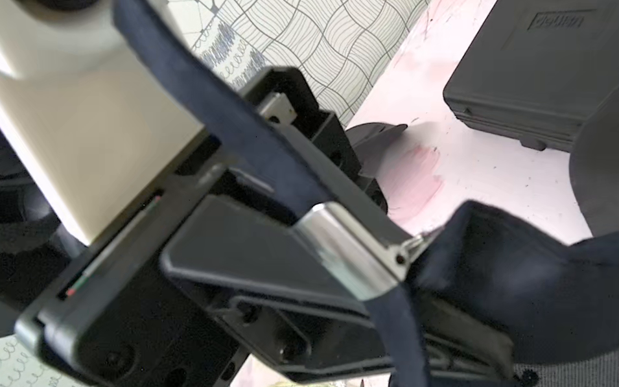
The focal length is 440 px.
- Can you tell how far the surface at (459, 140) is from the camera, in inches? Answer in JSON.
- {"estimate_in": 19.9}
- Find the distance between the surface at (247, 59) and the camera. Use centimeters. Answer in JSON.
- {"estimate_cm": 73.2}
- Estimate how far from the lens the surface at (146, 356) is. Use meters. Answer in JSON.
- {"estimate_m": 0.115}
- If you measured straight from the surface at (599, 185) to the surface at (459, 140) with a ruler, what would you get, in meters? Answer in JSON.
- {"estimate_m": 0.233}
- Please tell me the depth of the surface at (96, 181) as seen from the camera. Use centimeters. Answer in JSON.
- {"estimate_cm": 11.9}
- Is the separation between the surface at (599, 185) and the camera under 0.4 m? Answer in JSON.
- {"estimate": true}
